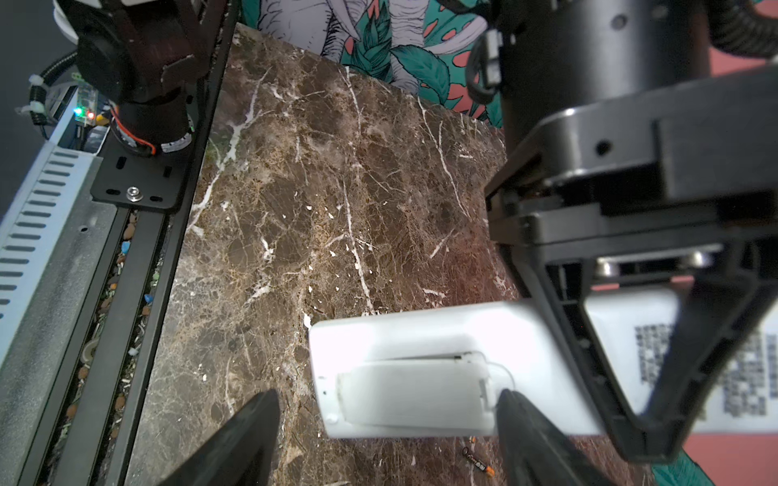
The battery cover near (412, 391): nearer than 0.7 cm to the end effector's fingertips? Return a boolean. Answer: False
